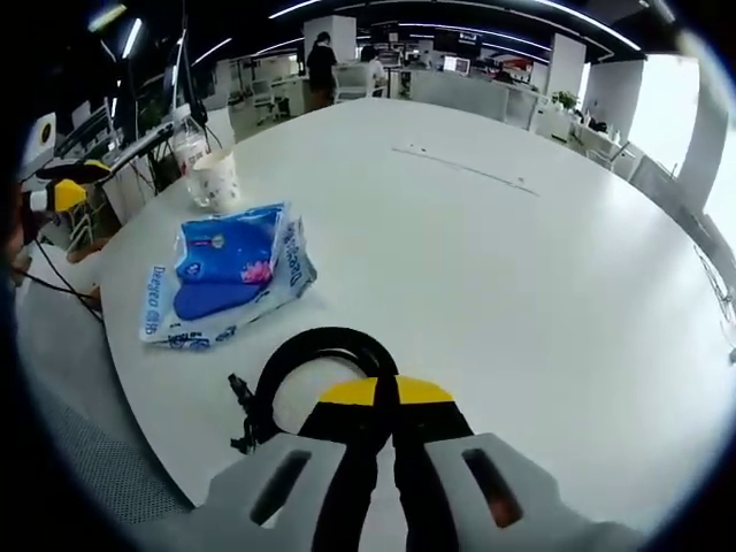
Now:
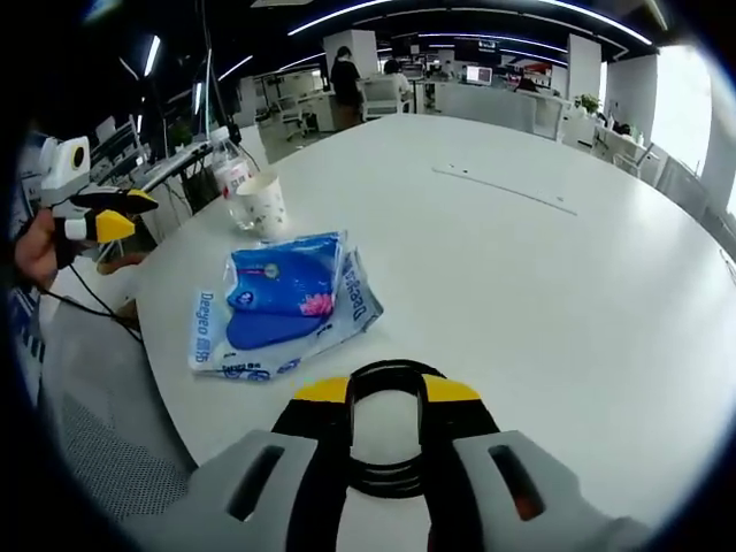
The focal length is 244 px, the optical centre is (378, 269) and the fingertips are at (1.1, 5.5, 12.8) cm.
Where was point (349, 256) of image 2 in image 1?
[292, 226]
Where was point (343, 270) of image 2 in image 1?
[285, 239]
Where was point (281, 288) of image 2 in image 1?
[225, 257]
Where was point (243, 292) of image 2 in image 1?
[191, 263]
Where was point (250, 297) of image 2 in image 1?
[197, 268]
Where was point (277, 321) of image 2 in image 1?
[220, 290]
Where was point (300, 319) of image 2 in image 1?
[241, 286]
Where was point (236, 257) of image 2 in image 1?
[185, 228]
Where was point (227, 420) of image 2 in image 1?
[171, 392]
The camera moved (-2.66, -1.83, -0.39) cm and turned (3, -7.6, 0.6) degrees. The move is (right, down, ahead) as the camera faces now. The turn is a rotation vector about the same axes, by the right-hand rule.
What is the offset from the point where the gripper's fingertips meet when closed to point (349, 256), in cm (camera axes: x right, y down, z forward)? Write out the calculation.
Match in image 1: (292, 226)
Lens distortion: too large to triangulate
Estimated depth ≈ 26.3 cm
Right of the camera = (x - centre x) · depth / focal length = (349 - 378) · 26.3 / 244 = -3.1 cm
Down from the camera = (y - centre y) · depth / focal length = (256 - 269) · 26.3 / 244 = -1.4 cm
Offset = (right, down, depth) - fingertips = (-3.1, -1.4, 26.3) - (1.1, 5.5, 12.8) = (-4.2, -6.9, 13.5) cm
Is that point where the fingertips would close? no
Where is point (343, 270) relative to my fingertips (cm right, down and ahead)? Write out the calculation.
Match in image 1: (285, 239)
Lens distortion: too large to triangulate
Estimated depth ≈ 25.2 cm
Right of the camera = (x - centre x) · depth / focal length = (343 - 378) · 25.2 / 244 = -3.6 cm
Down from the camera = (y - centre y) · depth / focal length = (270 - 269) · 25.2 / 244 = 0.1 cm
Offset = (right, down, depth) - fingertips = (-3.6, 0.1, 25.2) - (1.1, 5.5, 12.8) = (-4.7, -5.4, 12.4) cm
Is that point where the fingertips would close? no
